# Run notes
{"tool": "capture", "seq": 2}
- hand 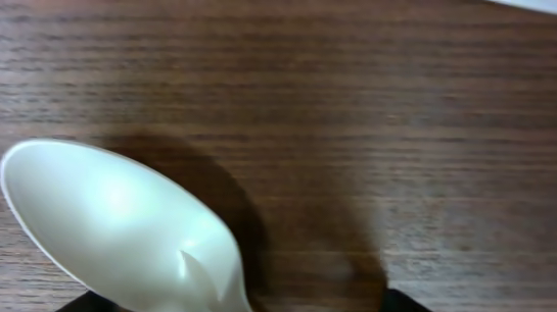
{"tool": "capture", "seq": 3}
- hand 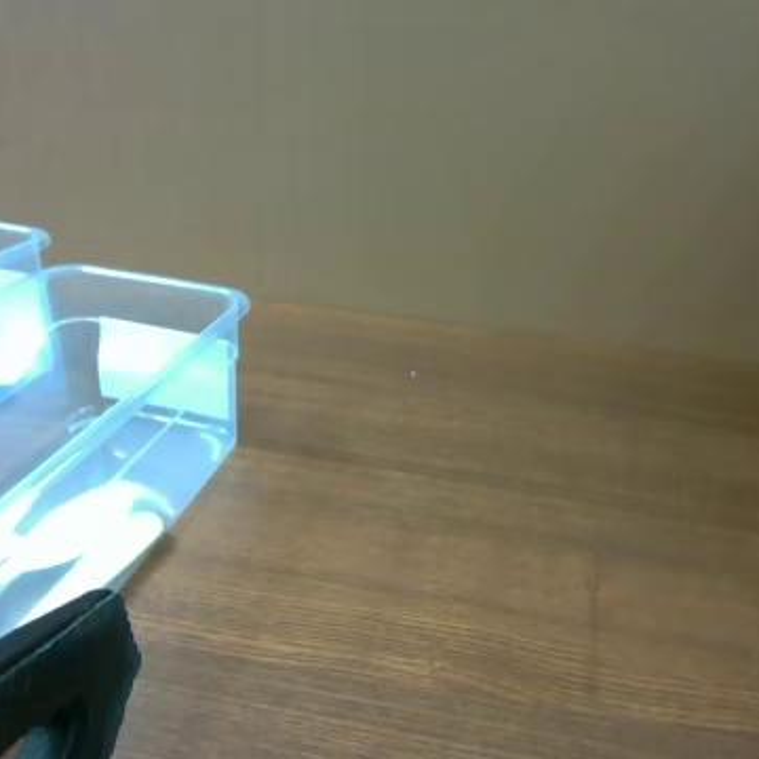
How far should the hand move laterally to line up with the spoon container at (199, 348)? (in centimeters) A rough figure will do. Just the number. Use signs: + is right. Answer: -13
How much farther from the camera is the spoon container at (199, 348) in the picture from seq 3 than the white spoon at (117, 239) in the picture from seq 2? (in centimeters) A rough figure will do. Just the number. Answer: 26
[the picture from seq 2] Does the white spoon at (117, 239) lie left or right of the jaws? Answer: left
